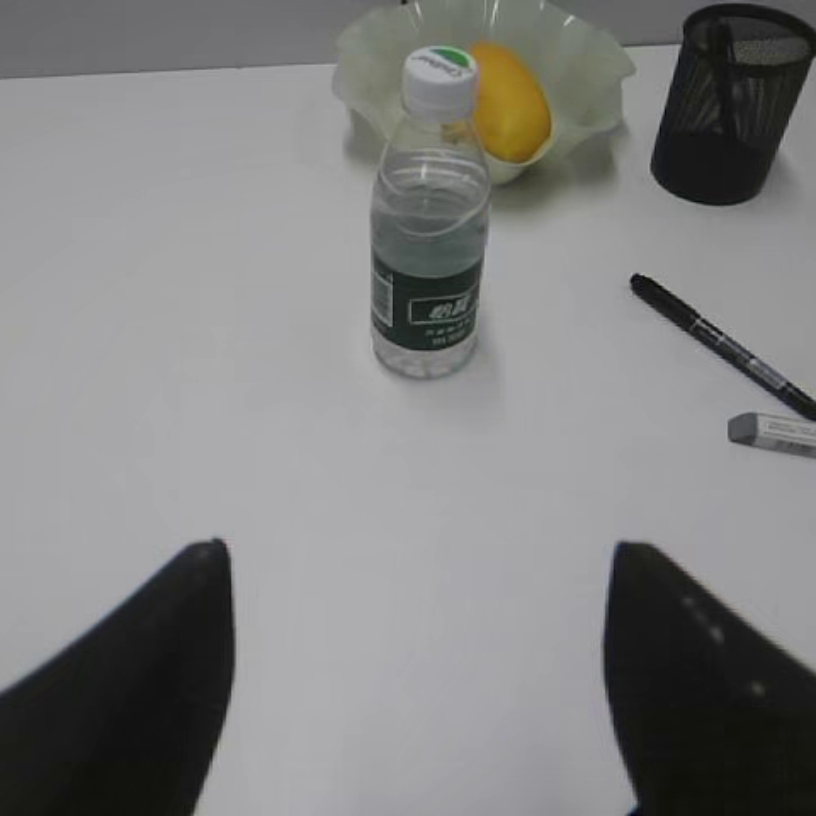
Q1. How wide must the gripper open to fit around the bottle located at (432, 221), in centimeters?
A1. 5.5 cm

